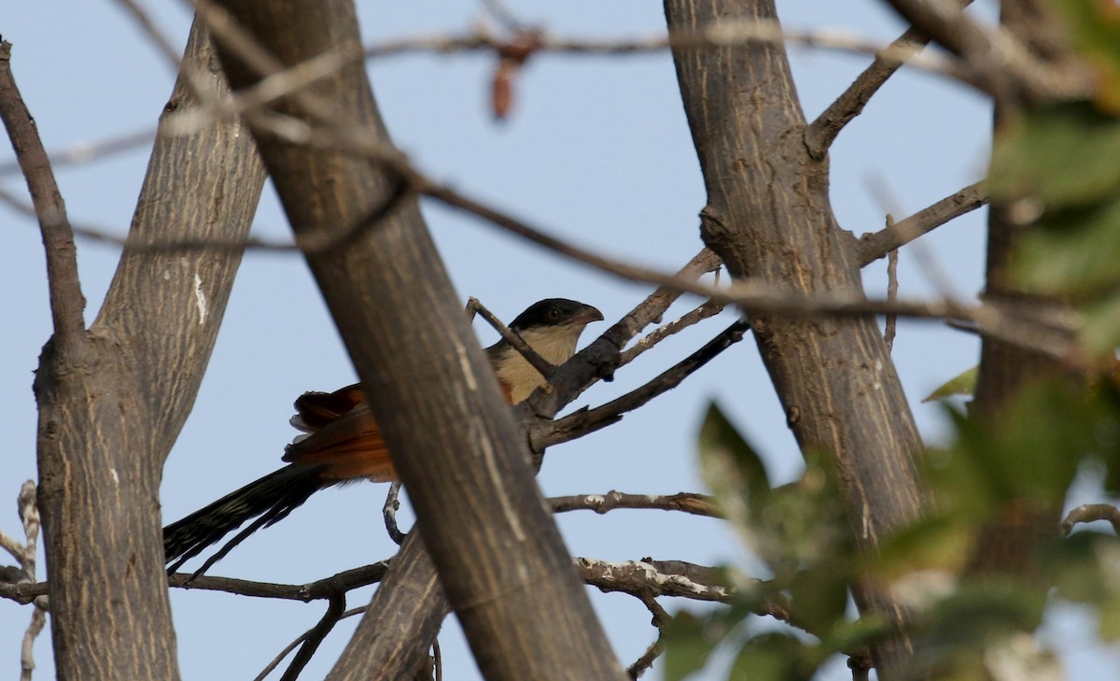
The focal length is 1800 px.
Operator: Can you tell how far the diagonal branch @ [635, 395] is from the camera?
Robot: 1.42 m
Operator: So how far away from us is the green leaf @ [733, 472] in this picture?
Robot: 0.92 m
Operator: Tell me how far into the scene the spot at pixel [761, 80] sits, measured from the camera.
Robot: 1.37 m
Operator: I want to know how far the spot at pixel [134, 413] is from the camera.
Robot: 1.53 m
Operator: From the camera, how far is the spot at pixel [1076, 466]?
Robot: 0.87 m
Operator: Find the depth of the spot at pixel [771, 151].
Robot: 1.36 m
